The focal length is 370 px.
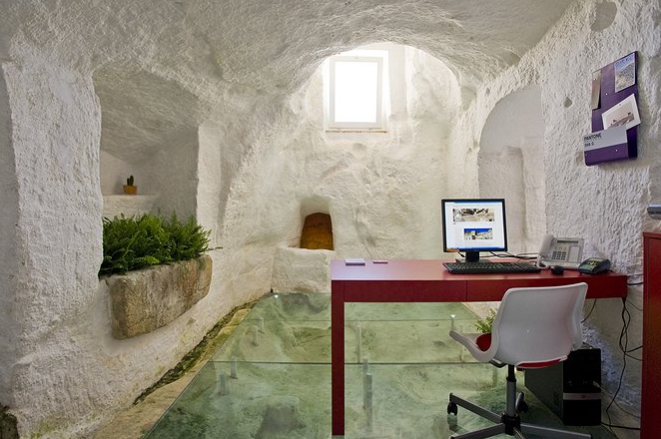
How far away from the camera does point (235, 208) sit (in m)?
4.86

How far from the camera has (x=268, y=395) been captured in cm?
278

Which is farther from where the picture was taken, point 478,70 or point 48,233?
point 478,70

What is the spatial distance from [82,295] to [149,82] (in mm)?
1858

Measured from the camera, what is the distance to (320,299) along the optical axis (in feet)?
18.2

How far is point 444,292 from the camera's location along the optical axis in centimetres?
213

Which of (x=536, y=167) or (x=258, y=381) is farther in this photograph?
(x=536, y=167)

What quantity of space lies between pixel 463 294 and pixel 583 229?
1190mm

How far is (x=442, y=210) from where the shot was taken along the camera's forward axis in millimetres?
2743

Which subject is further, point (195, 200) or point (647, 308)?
point (195, 200)

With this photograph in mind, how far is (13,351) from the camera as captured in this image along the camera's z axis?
2098 millimetres

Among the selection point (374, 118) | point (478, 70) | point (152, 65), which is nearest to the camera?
point (152, 65)

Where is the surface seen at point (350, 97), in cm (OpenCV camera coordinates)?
(36, -217, 649)

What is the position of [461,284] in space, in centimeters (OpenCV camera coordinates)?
(76, 38, 214)

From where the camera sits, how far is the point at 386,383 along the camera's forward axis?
2887mm

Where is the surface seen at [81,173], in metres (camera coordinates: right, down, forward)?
(-1.69, -0.32, 2.50)

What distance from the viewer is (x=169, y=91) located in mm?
3416

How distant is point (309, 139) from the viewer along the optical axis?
240 inches

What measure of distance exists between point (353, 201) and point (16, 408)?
15.7 ft

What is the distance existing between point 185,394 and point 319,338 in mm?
1687

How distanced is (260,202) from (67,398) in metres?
3.58

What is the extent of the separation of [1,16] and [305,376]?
120 inches

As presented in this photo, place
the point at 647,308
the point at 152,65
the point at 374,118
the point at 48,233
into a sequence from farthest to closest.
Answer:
the point at 374,118, the point at 152,65, the point at 48,233, the point at 647,308
